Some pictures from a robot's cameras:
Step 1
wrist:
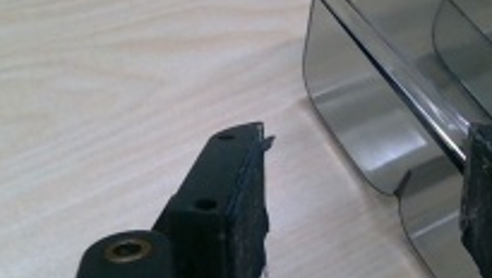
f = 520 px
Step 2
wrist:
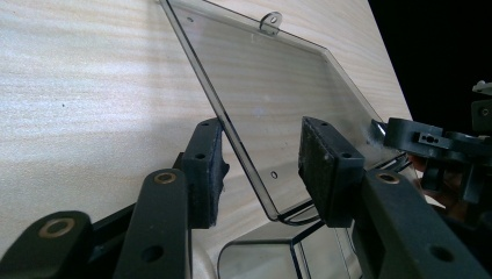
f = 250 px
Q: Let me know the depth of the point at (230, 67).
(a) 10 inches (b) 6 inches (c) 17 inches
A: b
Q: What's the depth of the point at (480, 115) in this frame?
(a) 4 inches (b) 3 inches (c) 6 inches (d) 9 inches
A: d
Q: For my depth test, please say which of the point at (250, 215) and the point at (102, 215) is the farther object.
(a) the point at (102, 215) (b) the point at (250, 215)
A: b
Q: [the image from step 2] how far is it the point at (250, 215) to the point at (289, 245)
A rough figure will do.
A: 2 inches
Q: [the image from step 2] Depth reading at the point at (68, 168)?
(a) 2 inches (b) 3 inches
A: b
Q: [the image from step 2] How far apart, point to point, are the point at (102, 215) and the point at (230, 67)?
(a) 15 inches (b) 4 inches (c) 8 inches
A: b
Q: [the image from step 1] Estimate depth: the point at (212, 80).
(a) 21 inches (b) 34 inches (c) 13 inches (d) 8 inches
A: d
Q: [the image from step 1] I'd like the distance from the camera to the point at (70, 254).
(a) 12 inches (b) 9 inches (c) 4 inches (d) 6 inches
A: d
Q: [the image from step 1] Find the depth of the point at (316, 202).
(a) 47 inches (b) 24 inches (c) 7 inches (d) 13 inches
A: c
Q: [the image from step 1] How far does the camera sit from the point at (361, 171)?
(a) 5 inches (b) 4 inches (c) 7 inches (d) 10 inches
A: c
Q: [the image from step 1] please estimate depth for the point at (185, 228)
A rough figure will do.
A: 3 inches
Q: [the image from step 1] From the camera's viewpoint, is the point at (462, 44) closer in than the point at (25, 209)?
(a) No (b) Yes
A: a
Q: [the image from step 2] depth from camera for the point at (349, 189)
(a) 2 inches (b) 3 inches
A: b
